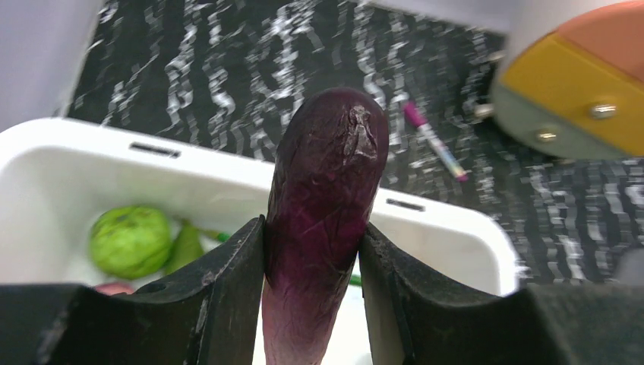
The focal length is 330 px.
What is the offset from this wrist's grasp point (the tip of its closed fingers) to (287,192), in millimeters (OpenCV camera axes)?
(-8, -16, -30)

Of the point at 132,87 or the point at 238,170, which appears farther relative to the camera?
the point at 132,87

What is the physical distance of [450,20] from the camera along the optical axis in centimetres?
58.1

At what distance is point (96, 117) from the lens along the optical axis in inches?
15.46

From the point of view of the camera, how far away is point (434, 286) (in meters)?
0.075

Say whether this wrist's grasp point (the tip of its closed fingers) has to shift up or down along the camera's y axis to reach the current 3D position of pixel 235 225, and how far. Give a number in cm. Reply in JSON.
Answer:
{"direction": "down", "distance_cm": 2.5}

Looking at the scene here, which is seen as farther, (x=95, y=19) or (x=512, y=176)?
(x=512, y=176)

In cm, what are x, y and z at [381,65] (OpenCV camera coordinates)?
(10.3, -18.9, 51.4)

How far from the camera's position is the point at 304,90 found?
468mm

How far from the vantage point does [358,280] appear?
387mm

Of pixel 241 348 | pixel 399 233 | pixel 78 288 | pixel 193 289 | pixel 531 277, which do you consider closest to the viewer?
pixel 78 288

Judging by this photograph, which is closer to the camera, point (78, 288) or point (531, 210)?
point (78, 288)

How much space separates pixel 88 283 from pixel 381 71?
18.48 inches

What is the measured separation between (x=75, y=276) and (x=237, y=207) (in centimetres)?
18.5

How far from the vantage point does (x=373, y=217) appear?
0.282 metres

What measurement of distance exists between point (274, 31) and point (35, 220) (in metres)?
0.381

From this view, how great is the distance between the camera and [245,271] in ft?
0.343

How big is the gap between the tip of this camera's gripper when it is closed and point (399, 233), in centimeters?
18.1

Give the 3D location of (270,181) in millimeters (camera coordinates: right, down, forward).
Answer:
(-36, -3, 262)

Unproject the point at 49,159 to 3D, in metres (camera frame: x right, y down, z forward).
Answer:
(-0.199, -0.020, 0.242)

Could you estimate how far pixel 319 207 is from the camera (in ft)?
0.381

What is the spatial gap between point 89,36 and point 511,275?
0.557 metres

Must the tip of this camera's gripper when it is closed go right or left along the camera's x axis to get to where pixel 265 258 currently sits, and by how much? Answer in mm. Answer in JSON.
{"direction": "left", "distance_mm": 20}

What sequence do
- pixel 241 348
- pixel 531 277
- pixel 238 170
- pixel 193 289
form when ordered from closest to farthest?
pixel 193 289 → pixel 241 348 → pixel 238 170 → pixel 531 277

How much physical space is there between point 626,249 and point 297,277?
61.7 centimetres

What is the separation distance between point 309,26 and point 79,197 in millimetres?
390

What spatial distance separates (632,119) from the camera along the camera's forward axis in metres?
0.388
